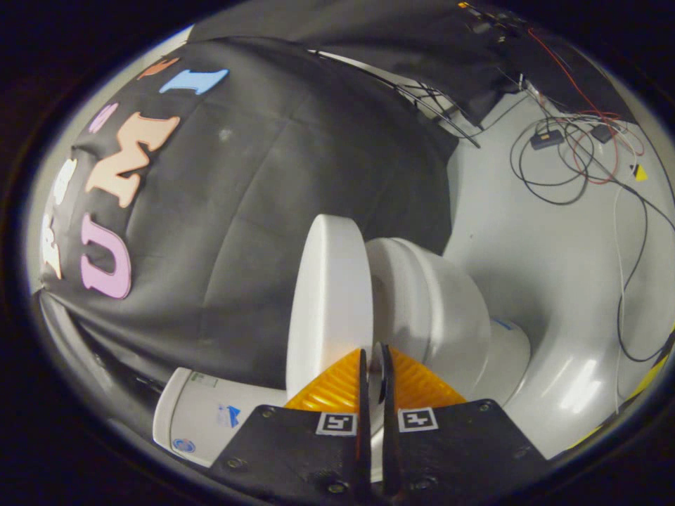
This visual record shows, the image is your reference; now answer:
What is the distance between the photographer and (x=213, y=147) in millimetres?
579

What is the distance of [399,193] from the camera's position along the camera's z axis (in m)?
0.73

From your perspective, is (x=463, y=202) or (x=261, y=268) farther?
(x=463, y=202)

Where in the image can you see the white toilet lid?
(330,294)

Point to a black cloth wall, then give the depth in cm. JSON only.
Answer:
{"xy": [252, 211], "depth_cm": 63.7}

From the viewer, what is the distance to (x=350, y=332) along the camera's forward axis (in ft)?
0.45

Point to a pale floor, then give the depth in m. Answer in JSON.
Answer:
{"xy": [548, 254], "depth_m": 0.389}

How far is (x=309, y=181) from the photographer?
0.65 metres

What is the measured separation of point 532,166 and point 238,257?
963 millimetres

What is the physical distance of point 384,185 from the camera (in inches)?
27.90

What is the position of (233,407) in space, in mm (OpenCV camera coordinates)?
(-239, 362, 341)

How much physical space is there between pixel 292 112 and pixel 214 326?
826 millimetres

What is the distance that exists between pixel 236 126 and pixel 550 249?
3.217ft

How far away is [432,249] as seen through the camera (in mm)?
797

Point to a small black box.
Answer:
[546, 139]

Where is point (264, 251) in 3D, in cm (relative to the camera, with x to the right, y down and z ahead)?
(-21.7, -0.5, 66.3)

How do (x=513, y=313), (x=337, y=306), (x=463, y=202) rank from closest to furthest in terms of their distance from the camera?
(x=337, y=306)
(x=513, y=313)
(x=463, y=202)

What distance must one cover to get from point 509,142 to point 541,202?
1.181 feet

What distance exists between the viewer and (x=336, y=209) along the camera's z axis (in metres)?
0.68

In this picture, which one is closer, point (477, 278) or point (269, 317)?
point (477, 278)

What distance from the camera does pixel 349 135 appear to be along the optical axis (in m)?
0.65
